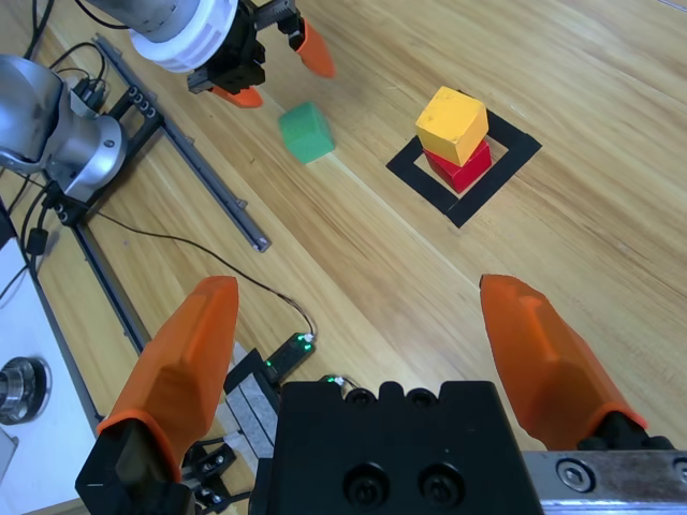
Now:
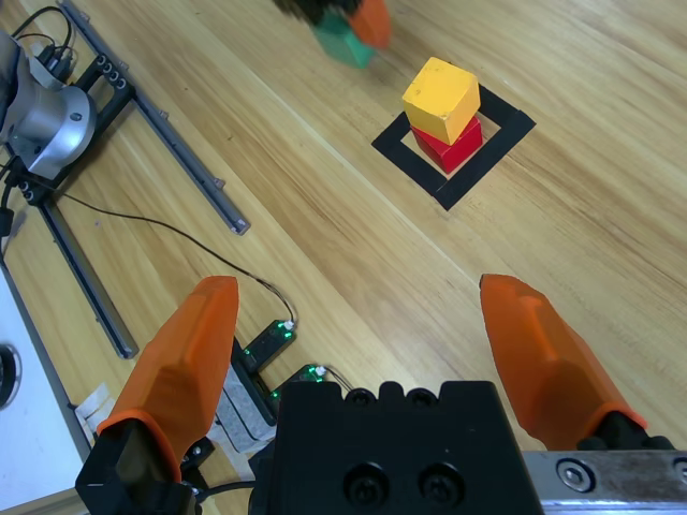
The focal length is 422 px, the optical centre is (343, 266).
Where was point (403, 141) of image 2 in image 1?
[416, 163]
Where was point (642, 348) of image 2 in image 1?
[649, 357]
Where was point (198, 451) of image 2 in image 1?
[220, 460]
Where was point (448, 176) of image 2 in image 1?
[459, 195]
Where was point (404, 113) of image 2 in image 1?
[416, 137]
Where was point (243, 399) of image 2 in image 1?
[264, 409]
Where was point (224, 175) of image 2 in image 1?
[247, 196]
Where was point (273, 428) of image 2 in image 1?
hidden
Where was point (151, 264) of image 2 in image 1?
[177, 280]
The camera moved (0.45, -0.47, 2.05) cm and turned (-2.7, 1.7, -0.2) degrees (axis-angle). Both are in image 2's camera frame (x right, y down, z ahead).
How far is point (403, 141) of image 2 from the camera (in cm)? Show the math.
Match in image 1: (416, 163)
Lens distortion: small
Without the rotation = (416, 163) rotated by (2.7, -1.7, 0.2) degrees = (404, 142)
Shift in x = 404 - 403 = 1 px, too small to triangulate
Depth by eye ~ 39.1 cm
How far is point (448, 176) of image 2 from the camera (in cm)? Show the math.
Match in image 1: (459, 195)
Lens distortion: small
Without the rotation = (459, 195) rotated by (2.7, -1.7, 0.2) degrees = (447, 175)
Shift in x = 447 - 448 = -1 px, too small to triangulate
Depth by eye ~ 36.9 cm
